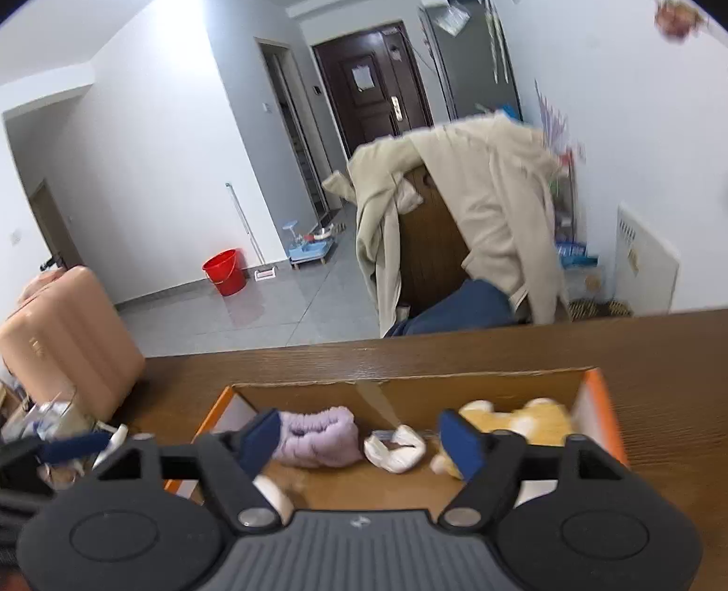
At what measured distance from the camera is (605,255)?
3.908 ft

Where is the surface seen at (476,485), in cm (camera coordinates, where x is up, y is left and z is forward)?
(-4.0, -2.4, 6.4)

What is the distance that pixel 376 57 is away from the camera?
140.74 inches

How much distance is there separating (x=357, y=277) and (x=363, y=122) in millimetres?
2707

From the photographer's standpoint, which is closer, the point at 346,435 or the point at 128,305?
the point at 346,435

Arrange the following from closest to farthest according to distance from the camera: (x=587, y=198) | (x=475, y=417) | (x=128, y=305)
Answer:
1. (x=475, y=417)
2. (x=587, y=198)
3. (x=128, y=305)

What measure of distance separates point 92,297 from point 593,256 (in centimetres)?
163.5

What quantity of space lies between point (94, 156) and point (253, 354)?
349.5 cm

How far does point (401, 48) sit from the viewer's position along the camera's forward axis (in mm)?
3450

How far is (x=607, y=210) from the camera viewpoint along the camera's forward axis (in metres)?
1.09

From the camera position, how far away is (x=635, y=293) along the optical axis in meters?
0.91

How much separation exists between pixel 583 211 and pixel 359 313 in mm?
1309

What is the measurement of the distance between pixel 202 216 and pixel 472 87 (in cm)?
237.5

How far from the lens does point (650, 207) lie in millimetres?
749

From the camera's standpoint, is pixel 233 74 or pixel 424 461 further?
pixel 233 74

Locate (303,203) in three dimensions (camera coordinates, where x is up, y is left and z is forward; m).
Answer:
(0.867, 0.562, 3.182)

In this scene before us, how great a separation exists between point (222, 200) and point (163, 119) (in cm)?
90.5

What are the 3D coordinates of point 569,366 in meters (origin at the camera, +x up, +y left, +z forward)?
(-0.067, -0.211, 0.309)

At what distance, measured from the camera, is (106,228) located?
291.6 centimetres

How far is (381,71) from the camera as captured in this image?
367.5 centimetres

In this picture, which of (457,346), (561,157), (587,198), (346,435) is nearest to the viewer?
(346,435)

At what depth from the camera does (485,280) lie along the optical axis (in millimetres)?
797
